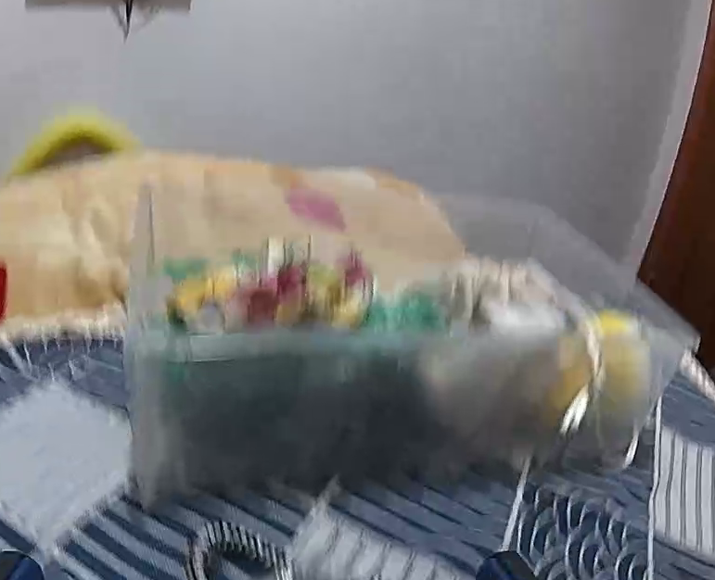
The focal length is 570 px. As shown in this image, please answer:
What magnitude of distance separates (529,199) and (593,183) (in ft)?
1.072

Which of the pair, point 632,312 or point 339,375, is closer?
point 339,375

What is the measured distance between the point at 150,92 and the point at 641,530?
145.7cm

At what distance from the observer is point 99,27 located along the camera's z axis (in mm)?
1231

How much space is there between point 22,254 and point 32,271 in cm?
3.2

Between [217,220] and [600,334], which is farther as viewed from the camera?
[217,220]

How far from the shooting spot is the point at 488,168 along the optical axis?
1.877m

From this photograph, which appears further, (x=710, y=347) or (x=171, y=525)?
(x=710, y=347)

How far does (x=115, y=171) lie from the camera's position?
0.714m

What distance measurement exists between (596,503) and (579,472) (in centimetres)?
2.0

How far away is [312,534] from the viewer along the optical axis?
0.651ft

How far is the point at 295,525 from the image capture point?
0.200m

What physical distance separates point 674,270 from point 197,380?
2.375 metres

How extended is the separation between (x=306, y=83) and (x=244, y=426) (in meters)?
1.470

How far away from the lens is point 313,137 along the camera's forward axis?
5.269 feet

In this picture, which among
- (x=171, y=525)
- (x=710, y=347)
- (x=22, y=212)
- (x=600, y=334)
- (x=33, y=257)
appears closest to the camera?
(x=171, y=525)

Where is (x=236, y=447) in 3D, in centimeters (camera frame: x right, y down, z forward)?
(-4.4, 5.7, 19.8)

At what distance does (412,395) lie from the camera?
8.22 inches

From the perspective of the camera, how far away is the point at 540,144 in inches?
75.01

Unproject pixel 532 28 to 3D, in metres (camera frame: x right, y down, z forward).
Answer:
(0.595, -0.876, 1.684)

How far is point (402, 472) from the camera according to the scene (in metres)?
0.234

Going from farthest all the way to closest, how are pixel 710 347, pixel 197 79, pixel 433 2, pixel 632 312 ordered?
pixel 710 347
pixel 433 2
pixel 197 79
pixel 632 312

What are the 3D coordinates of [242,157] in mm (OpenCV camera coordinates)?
(-307, -379, 1549)
